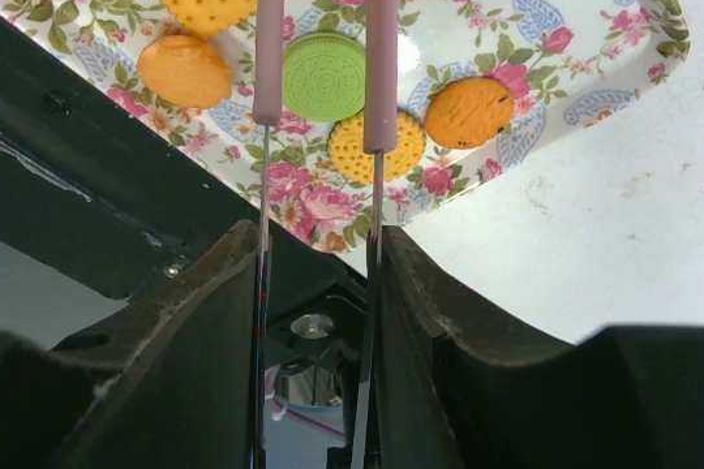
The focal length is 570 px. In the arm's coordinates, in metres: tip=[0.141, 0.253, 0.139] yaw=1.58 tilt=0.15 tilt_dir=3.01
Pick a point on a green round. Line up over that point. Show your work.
Green round: pixel (326, 56)
Spot straight below the gripper: (314, 12)
Gap right in the picture: about 0.006 m
Gap up in the picture: about -0.017 m
Picture right, in the arm's axes = (cos(yaw), sin(yaw)) = (cos(1.58), sin(1.58)) = (-0.009, 1.000)
Picture up, in the arm's axes = (-sin(yaw), cos(yaw)) = (-1.000, -0.009)
Move = gap right * picture right + gap up * picture up = 0.006 * (-0.009, 1.000) + (-0.017) * (-1.000, -0.009) = (0.017, 0.006) m
New position = tip + move = (0.141, 0.253) + (0.017, 0.006) = (0.158, 0.259) m
Length of the move = sqrt(0.017^2 + 0.006^2) = 0.018 m
Lined up to begin with (within 0.02 m)? 0.018 < 0.02, so yes
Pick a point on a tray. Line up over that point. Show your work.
Tray: pixel (541, 7)
Spot straight below the gripper: (314, 12)
Gap right in the picture: about 0.099 m
Gap up in the picture: about 0.001 m
Picture right, in the arm's axes = (cos(yaw), sin(yaw)) = (cos(1.58), sin(1.58)) = (-0.009, 1.000)
Picture up, in the arm's axes = (-sin(yaw), cos(yaw)) = (-1.000, -0.009)
Move = gap right * picture right + gap up * picture up = 0.099 * (-0.009, 1.000) + 0.001 * (-1.000, -0.009) = (-0.002, 0.099) m
New position = tip + move = (0.141, 0.253) + (-0.002, 0.099) = (0.139, 0.352) m
Length of the move = sqrt((-0.002)^2 + 0.099^2) = 0.099 m
Lined up to begin with (within 0.02 m)? 0.099 >= 0.02, so no
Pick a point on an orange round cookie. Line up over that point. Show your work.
Orange round cookie: pixel (468, 115)
Spot straight below the gripper: (314, 12)
Gap right in the picture: about 0.074 m
Gap up in the picture: about -0.051 m
Picture right, in the arm's axes = (cos(yaw), sin(yaw)) = (cos(1.58), sin(1.58)) = (-0.009, 1.000)
Picture up, in the arm's axes = (-sin(yaw), cos(yaw)) = (-1.000, -0.009)
Move = gap right * picture right + gap up * picture up = 0.074 * (-0.009, 1.000) + (-0.051) * (-1.000, -0.009) = (0.050, 0.074) m
New position = tip + move = (0.141, 0.253) + (0.050, 0.074) = (0.191, 0.327) m
Length of the move = sqrt(0.050^2 + 0.074^2) = 0.089 m
Lined up to begin with (within 0.02 m)? 0.089 >= 0.02, so no
